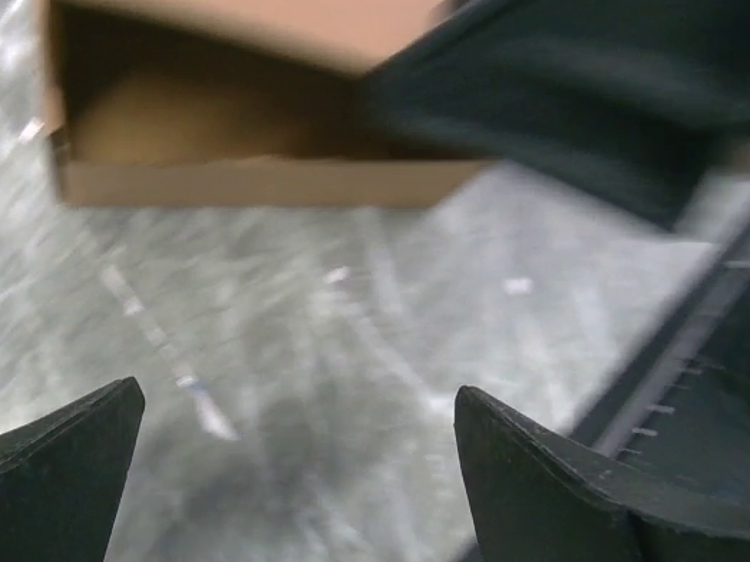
Input: If the camera wanted to lean toward the box near <202, 92>, which way would it lean, left or right?
Output: left
Input: Would swinging the camera right bring the box near <202, 92> closer to the middle of the image?
Output: no
